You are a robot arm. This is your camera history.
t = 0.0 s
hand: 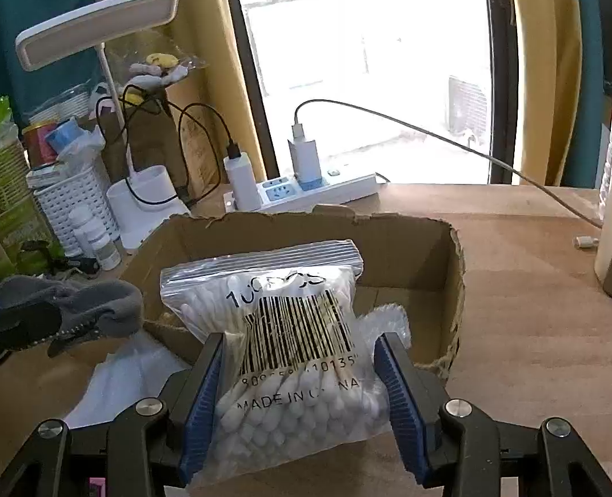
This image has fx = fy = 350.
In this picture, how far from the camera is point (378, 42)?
152.3 cm

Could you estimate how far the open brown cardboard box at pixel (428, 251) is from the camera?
26.1 cm

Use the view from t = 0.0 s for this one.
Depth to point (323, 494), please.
17.0 cm

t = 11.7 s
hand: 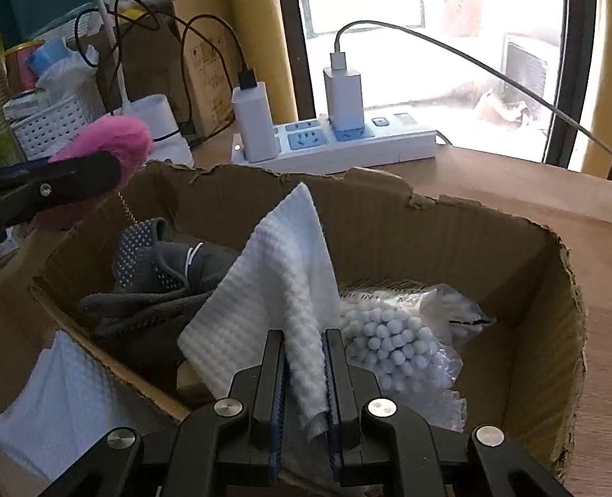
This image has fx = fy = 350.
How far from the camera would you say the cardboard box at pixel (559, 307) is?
11.5 cm

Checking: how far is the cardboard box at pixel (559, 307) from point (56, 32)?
68.8 cm

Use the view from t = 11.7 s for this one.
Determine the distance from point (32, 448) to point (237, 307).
16.2 cm

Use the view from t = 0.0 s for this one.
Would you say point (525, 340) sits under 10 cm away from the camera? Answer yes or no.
no

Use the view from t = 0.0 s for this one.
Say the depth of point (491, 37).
84.6 cm

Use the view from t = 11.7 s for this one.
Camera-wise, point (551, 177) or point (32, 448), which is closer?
point (32, 448)

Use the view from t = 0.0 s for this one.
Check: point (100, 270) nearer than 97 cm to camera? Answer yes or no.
yes

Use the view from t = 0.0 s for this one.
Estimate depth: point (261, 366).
10.1 cm

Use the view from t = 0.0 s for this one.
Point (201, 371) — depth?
9.4 cm

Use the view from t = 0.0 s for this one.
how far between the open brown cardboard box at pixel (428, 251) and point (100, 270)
38.8 cm

